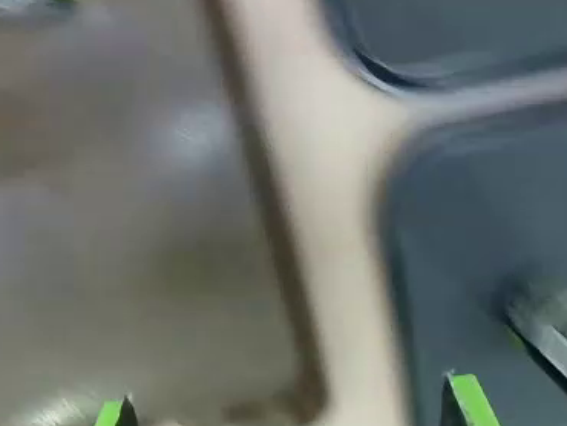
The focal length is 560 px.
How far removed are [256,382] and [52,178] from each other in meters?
0.184

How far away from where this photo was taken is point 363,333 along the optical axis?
351 millimetres

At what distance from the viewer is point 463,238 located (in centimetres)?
34.1

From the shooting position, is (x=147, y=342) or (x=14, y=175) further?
(x=147, y=342)

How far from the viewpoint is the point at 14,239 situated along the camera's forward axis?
12.73 inches

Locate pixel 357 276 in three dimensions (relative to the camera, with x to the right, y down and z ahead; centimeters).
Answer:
(4.7, 3.9, 34.3)

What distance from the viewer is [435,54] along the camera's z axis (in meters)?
0.315

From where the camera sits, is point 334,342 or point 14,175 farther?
point 334,342

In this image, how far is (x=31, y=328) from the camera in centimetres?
33.7

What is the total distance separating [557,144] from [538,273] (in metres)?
0.087

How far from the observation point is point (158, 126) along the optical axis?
1.031ft

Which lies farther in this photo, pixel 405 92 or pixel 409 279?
pixel 409 279

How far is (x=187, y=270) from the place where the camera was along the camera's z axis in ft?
1.096

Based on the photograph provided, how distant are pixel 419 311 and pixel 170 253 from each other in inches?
6.38

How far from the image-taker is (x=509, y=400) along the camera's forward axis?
1.211 ft

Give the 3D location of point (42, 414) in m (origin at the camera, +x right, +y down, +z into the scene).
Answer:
(-0.171, 0.143, 0.352)

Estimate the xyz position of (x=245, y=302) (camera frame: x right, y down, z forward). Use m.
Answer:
(-0.023, 0.055, 0.341)

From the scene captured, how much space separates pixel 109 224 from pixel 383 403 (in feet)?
0.716

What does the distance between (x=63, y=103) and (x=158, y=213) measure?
0.088 m

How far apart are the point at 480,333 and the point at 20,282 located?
0.307 metres

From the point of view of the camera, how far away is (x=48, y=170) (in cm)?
31.5
